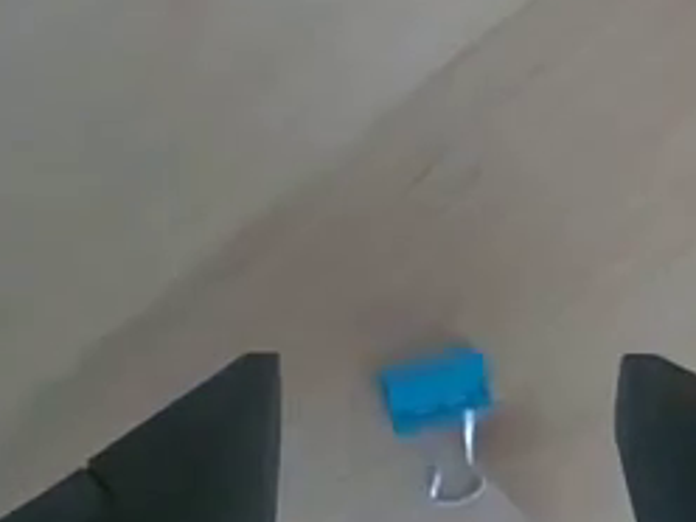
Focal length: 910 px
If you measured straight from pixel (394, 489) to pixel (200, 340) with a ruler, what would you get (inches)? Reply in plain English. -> They're about 1.5 inches apart.
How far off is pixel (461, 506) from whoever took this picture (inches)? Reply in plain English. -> Looks like 5.5 inches.
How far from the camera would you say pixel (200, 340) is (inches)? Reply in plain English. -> About 5.0 inches.
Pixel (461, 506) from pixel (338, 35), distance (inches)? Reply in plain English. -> My estimate is 2.9 inches.
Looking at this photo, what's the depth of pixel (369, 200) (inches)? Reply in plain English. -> Its depth is about 5.1 inches.
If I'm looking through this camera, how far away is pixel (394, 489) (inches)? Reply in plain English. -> Depth: 5.4 inches.
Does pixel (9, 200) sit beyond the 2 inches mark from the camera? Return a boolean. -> true
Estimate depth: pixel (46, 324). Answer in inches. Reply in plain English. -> Its depth is about 4.8 inches.
